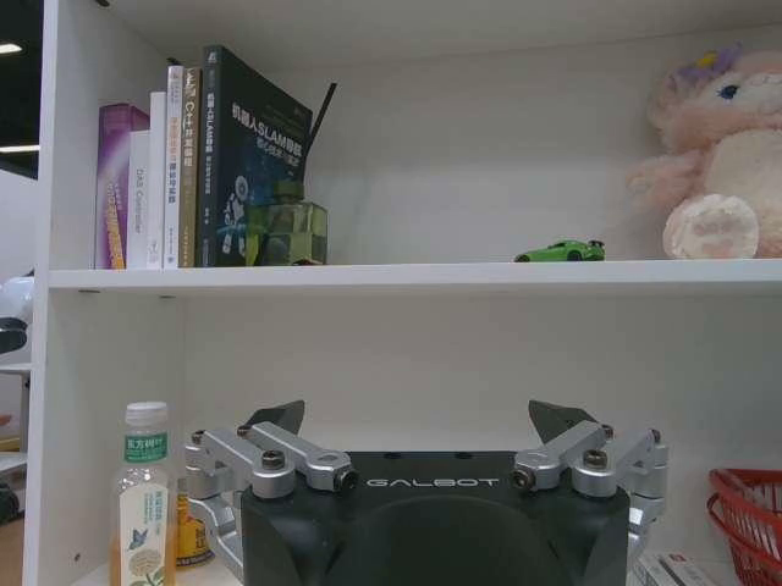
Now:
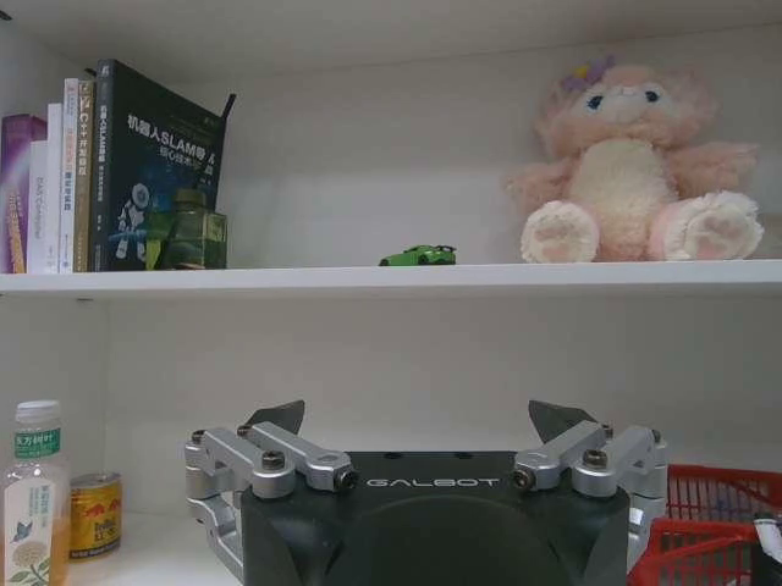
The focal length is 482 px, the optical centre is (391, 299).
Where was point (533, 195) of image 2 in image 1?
[663, 190]
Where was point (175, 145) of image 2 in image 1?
[269, 137]
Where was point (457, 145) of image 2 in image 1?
[560, 138]
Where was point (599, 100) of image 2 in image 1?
[734, 89]
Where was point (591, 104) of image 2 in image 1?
[724, 93]
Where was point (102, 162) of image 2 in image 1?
[209, 153]
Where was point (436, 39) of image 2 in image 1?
[545, 27]
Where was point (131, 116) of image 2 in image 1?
[235, 105]
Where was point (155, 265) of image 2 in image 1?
[255, 260]
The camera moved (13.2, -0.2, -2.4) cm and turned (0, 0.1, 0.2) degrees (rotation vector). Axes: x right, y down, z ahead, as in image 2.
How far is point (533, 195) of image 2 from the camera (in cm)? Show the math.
Same point in image 1: (663, 190)
Lens distortion: small
Without the rotation = (663, 190) rotated by (0, -0.1, -0.2) degrees = (662, 189)
Shift in x = 662 - 533 = 129 px
Pixels from centre = 662 - 391 = 271 px
Depth = (focal length · move right - pixels from centre · move ahead) / shift = (482 · 13.2 - 271 · (-2.4)) / 129 = (6362.4 - (-650.4)) / 129 = 7012.8 / 129 = 54.4 cm
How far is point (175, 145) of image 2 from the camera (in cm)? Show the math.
Same point in image 1: (269, 137)
Lens distortion: small
Without the rotation = (269, 137) rotated by (0, -0.1, -0.2) degrees = (268, 137)
Shift in x = 268 - 175 = 93 px
Pixels from centre = 268 - 391 = -123 px
Depth = (focal length · move right - pixels from centre · move ahead) / shift = (482 · 13.2 - (-123) · (-2.4)) / 93 = (6362.4 - 295.2) / 93 = 6067.2 / 93 = 65.2 cm
